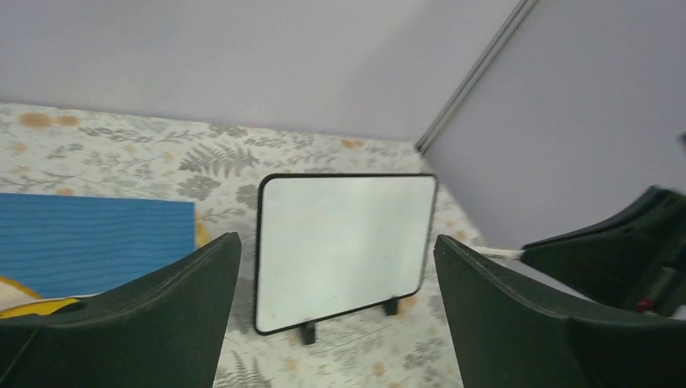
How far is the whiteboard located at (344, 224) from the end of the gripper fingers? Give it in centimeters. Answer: 32.4 cm
